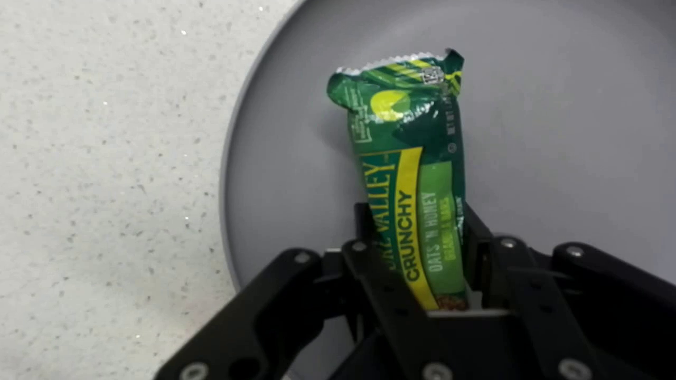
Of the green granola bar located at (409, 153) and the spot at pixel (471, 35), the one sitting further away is the spot at pixel (471, 35).
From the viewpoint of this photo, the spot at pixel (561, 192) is twenty centimetres away.
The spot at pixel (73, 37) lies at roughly eighteen centimetres from the camera.
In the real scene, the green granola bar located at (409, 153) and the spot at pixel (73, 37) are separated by sixteen centimetres, point to point.
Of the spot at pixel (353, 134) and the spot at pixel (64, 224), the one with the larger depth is the spot at pixel (64, 224).
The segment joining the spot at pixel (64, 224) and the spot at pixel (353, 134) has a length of fifteen centimetres.
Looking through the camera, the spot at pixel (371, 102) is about fourteen centimetres away.
